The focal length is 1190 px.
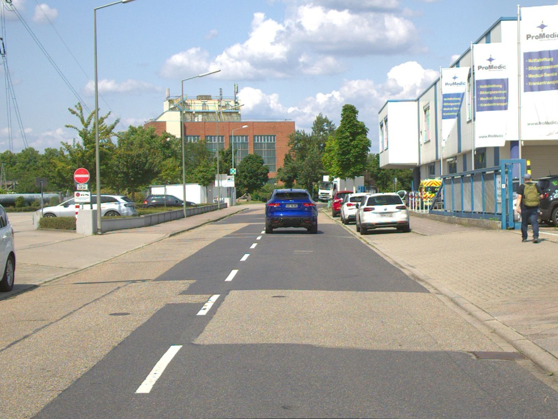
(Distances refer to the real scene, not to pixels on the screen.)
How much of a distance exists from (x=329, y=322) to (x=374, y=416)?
6248 mm

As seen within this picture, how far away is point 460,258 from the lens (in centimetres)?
2697

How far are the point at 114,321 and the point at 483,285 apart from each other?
714 cm

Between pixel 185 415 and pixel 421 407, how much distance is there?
70.8 inches

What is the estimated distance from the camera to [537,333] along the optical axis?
13.5 meters

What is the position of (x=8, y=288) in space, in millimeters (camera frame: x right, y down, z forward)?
(-4512, 1301, 20000)

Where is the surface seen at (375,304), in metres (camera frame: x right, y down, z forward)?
(1.40, 1.37, 17.32)

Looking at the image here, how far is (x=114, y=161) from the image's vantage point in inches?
2093

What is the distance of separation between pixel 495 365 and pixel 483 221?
101 feet

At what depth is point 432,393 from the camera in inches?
382

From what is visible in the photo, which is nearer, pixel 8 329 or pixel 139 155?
pixel 8 329

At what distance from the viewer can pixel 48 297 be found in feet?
66.0

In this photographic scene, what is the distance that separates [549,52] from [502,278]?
1790cm

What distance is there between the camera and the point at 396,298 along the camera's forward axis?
18.4 m

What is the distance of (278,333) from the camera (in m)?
13.6

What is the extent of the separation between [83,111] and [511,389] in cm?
4446

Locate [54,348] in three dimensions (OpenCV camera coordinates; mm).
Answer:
(-2374, 1460, 12675)

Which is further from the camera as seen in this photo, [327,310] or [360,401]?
[327,310]

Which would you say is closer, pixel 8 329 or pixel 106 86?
pixel 8 329

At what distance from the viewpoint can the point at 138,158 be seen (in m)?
64.4

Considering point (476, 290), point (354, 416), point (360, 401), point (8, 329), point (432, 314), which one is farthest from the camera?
point (476, 290)

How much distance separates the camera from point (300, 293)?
1899cm

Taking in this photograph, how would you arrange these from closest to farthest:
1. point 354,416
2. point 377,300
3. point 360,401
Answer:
point 354,416
point 360,401
point 377,300
